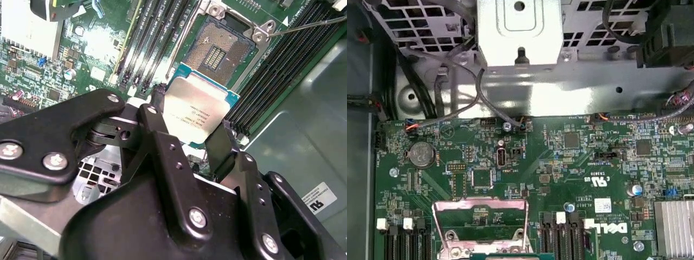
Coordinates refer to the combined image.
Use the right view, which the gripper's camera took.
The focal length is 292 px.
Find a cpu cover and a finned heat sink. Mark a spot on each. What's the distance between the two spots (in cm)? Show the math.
Cpu cover: pixel (476, 204), depth ≈ 22.5 cm
Finned heat sink: pixel (690, 229), depth ≈ 21.9 cm
Gap in the image plane ≈ 16.4 cm
Depth gap = 22.5 - 21.9 = 0.6 cm
Total distance = sqrt(gap in the image plane^2 + depth gap^2) = sqrt(16.4^2 + 0.6^2) = 16.4 cm
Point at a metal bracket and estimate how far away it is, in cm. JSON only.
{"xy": [518, 21], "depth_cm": 16.4}
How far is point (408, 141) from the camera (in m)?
0.243
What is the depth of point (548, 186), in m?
0.235
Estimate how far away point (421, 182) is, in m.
0.238
